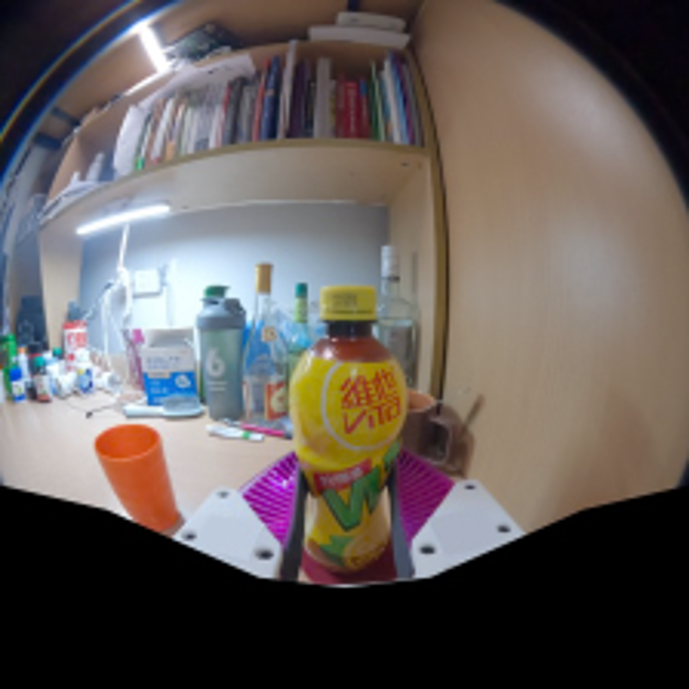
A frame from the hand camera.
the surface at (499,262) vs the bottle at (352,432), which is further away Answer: the surface at (499,262)
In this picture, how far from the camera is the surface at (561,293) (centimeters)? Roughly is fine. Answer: 16 cm
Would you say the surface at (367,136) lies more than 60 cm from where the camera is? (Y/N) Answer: N
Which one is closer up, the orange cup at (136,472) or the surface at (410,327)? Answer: the orange cup at (136,472)
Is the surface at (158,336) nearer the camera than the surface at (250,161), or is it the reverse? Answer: the surface at (250,161)
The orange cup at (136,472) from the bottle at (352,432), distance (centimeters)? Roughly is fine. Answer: 19 cm
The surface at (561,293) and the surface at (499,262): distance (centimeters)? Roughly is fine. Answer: 10 cm
